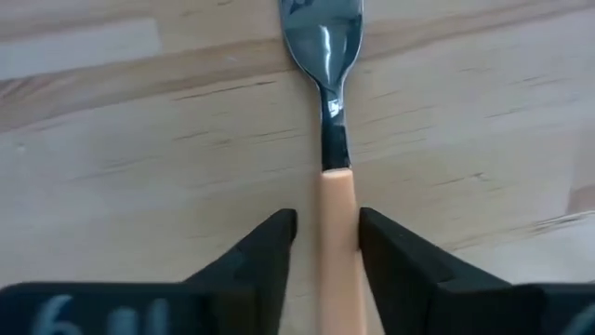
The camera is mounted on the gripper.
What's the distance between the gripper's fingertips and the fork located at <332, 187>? The fingertips are 2.6 cm from the fork located at <332, 187>.
